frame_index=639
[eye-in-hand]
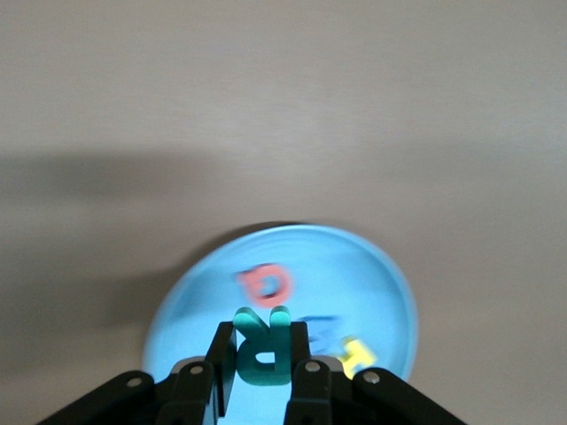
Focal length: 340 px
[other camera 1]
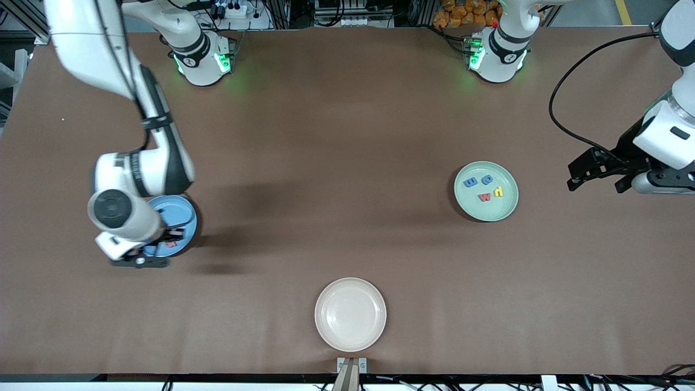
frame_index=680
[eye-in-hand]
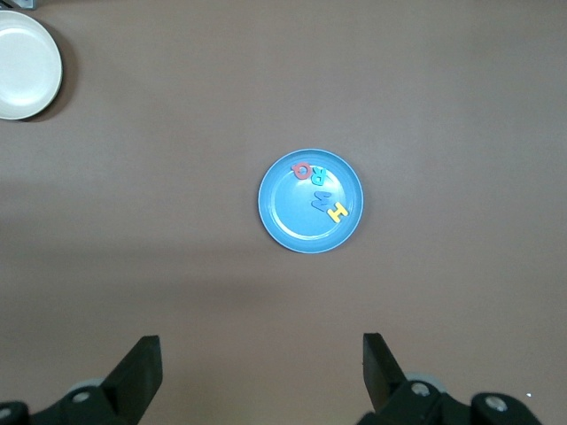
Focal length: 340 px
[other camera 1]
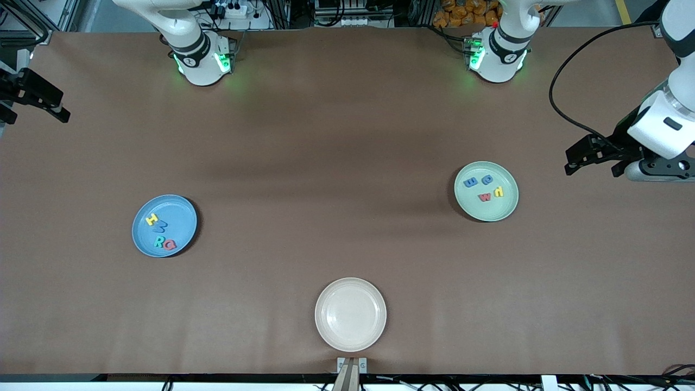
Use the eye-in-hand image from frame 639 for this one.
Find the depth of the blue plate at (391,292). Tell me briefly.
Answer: 26.3 centimetres, roughly.
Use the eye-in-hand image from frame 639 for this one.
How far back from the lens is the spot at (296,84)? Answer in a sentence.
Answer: It's about 24.0 centimetres away.
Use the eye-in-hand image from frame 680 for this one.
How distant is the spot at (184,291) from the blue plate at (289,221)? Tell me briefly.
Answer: About 25.4 centimetres.
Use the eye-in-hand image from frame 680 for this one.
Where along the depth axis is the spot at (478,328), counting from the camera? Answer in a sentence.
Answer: I'd say 67.6 centimetres.
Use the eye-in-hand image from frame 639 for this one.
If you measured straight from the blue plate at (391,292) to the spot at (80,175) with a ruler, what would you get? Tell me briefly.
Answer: About 23.3 centimetres apart.
